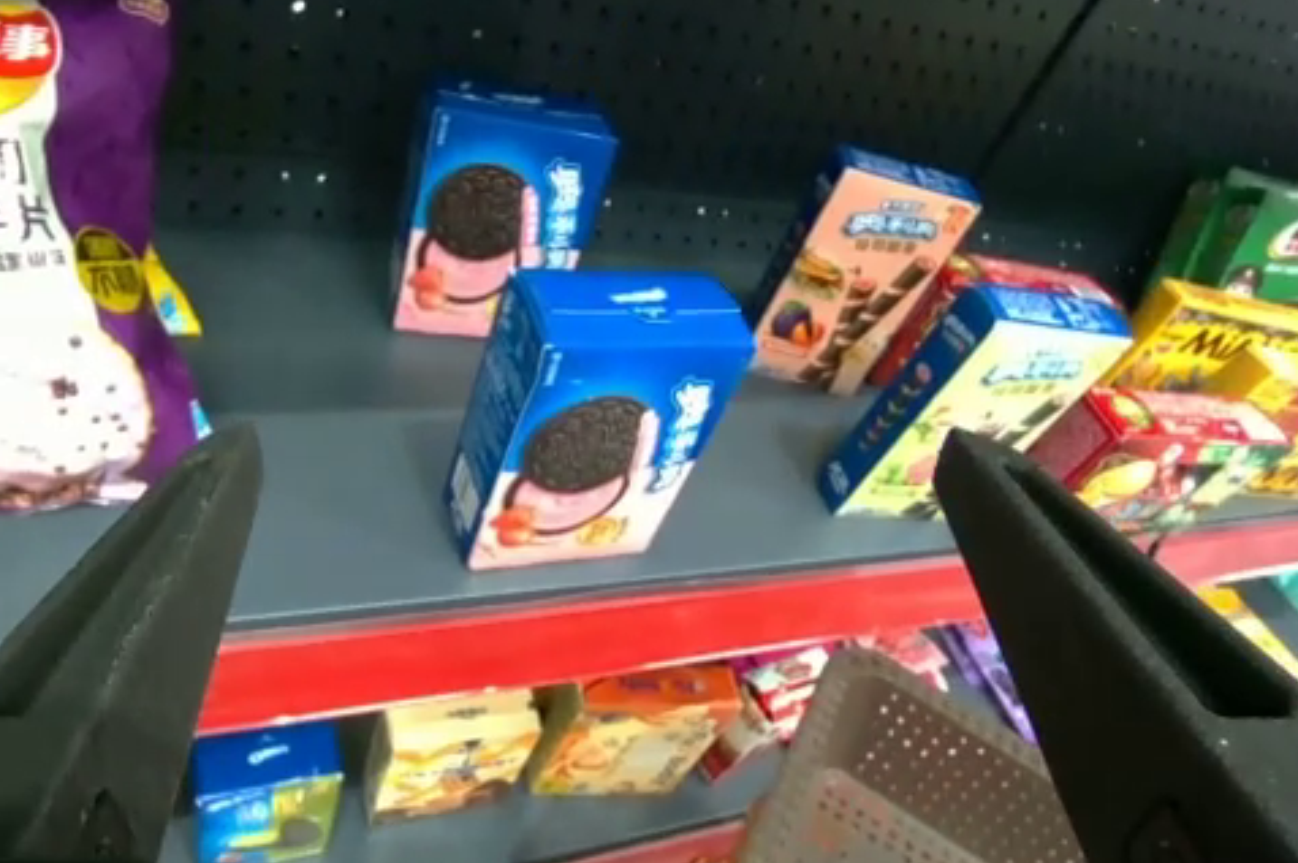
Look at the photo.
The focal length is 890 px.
how wide is the blue biscuit box at (620, 346), more than 20 cm?
Answer:
No.
From this vantage point, how far off is the blue biscuit box at (620, 346), in cm?
Answer:
34.0
